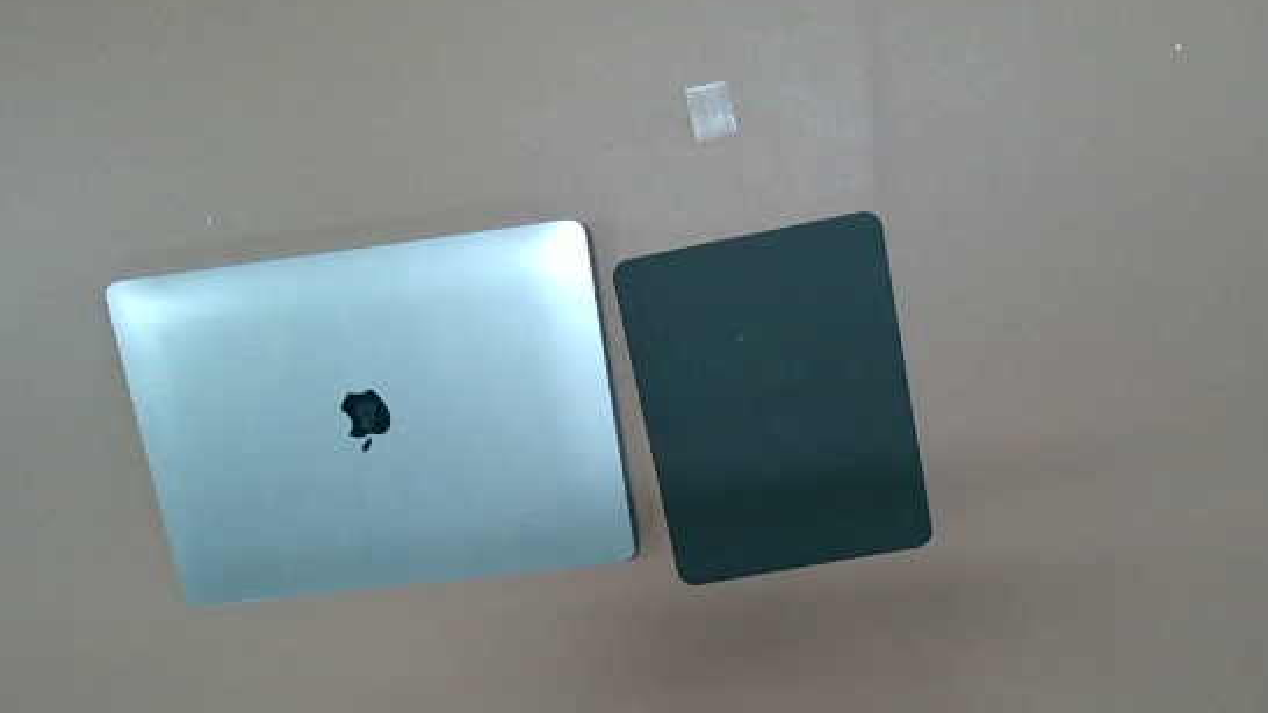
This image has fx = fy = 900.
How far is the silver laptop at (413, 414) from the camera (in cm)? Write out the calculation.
Physical size: about 30.2 cm
Opposite edges: (147, 451), (609, 388)
Size in the image = sqrt((609 - 147)^2 + (451 - 388)^2) = 466 px
Depth = focal length * physical size / size in the image = 900 * 30.2 / 466 = 58.3 cm
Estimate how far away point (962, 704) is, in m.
0.584
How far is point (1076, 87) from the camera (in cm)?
50.3
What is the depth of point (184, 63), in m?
0.525
